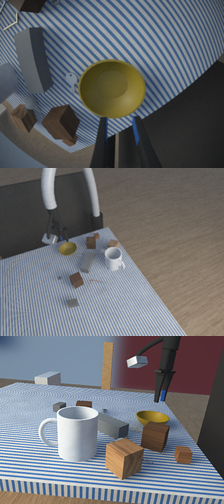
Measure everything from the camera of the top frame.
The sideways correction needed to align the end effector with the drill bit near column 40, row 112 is 18.6 cm left.
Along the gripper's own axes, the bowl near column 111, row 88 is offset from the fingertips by 0.9 cm left, 0.1 cm up and 7.3 cm forward.
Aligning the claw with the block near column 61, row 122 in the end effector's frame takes 9.8 cm left and 4.5 cm down.
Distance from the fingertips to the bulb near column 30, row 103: 19.9 cm.
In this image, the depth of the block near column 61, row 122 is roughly 16.8 cm.
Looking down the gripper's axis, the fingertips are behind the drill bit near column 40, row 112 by 8.3 cm.
